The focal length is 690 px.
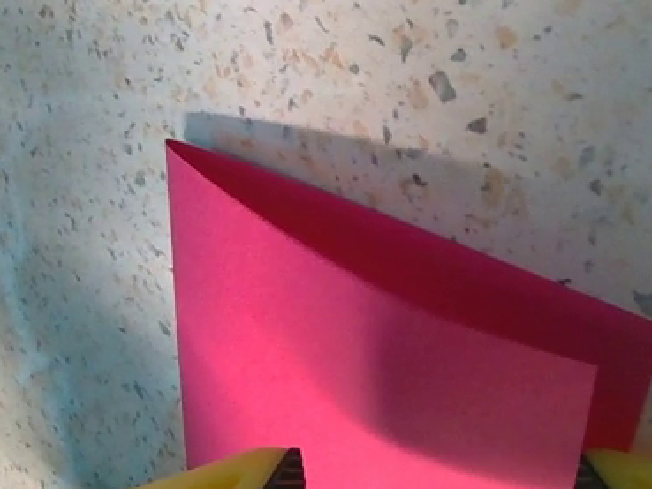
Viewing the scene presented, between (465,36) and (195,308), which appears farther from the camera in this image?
(195,308)

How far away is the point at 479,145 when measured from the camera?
9.3 centimetres

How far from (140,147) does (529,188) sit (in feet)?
0.303

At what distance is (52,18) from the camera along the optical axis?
6.45 inches

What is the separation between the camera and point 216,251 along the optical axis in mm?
131

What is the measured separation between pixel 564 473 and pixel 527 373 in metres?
0.014

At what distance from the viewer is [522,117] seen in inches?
3.41

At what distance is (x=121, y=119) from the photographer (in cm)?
15.5

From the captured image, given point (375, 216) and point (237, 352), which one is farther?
point (237, 352)

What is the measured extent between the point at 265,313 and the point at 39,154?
0.094 meters

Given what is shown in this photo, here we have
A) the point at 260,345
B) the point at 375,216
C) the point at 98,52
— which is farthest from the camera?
the point at 98,52

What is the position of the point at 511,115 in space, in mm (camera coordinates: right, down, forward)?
(24, -17, 88)

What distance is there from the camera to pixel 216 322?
139 mm

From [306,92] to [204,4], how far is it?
2.9 centimetres

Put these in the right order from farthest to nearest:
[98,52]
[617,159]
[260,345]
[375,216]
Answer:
[98,52], [260,345], [375,216], [617,159]

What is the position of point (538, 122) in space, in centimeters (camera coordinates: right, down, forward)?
(2.7, -1.6, 8.5)

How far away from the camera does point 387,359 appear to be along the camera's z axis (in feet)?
0.345

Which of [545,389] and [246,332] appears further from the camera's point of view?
[246,332]

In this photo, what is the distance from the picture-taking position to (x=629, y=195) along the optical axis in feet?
0.260

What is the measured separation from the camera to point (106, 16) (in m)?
0.148

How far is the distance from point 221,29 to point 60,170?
0.249 ft

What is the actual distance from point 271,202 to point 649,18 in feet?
0.219

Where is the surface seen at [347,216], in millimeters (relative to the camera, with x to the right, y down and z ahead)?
(4, -5, 111)
